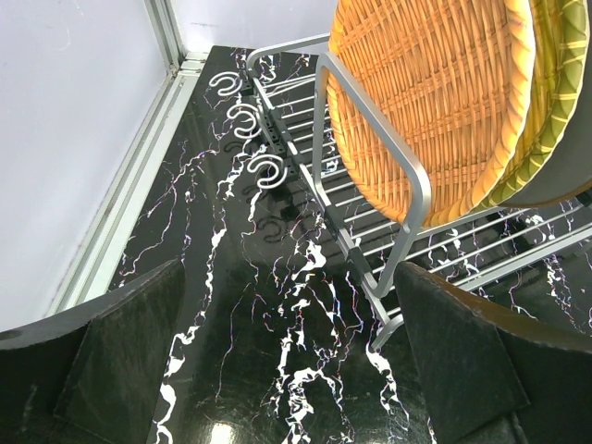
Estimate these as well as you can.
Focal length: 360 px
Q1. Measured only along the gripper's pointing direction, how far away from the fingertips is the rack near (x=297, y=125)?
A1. 0.399 m

